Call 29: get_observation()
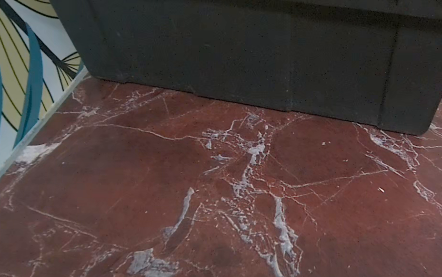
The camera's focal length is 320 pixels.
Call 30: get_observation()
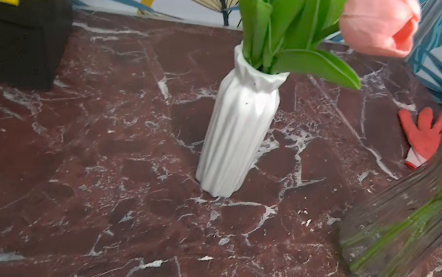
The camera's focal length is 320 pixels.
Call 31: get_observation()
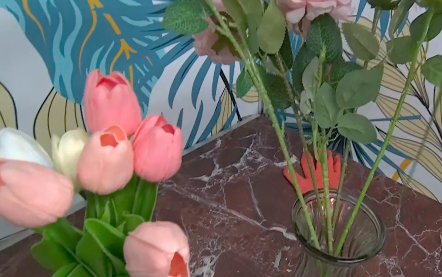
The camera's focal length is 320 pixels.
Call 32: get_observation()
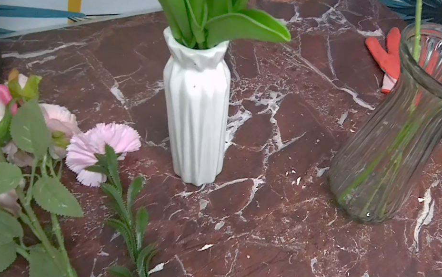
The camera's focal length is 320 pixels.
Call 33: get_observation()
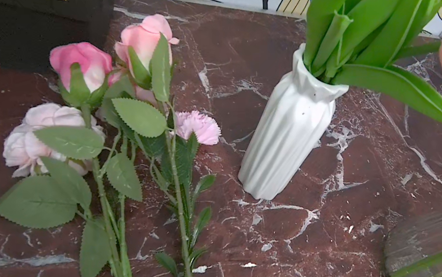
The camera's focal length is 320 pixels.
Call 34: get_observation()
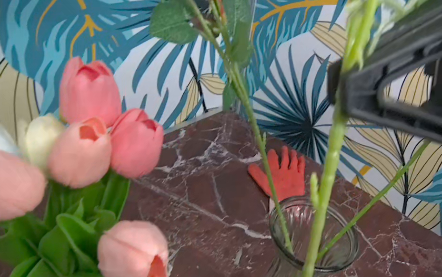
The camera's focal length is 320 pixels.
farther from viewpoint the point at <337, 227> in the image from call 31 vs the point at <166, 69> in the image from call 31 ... the point at <166, 69> in the image from call 31
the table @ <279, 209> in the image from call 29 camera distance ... 21.8 centimeters
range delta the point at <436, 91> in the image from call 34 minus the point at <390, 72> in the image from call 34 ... 2.2 centimeters
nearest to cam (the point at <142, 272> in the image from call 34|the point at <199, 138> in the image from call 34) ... the point at <142, 272> in the image from call 34
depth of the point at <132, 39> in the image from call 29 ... 29.5 centimeters
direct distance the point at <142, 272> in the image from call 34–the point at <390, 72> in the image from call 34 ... 15.8 centimeters
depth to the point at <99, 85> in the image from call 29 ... 35.5 centimeters
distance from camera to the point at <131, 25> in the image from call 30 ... 57.2 centimeters
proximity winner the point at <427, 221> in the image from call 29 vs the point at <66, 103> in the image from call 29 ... the point at <427, 221> in the image from call 29
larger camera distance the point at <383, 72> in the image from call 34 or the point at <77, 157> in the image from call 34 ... the point at <77, 157> in the image from call 34
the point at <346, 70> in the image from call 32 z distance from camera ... 56.8 centimeters
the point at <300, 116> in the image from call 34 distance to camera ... 87.7 centimeters
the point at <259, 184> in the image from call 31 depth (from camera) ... 70.2 centimeters
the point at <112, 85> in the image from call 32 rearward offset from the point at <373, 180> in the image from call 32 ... 17.8 centimeters
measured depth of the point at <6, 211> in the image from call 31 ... 20.3 centimeters
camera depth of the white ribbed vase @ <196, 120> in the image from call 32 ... 32.1 centimeters
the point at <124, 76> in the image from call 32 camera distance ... 51.6 centimeters
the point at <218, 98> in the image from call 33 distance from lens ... 45.9 centimeters
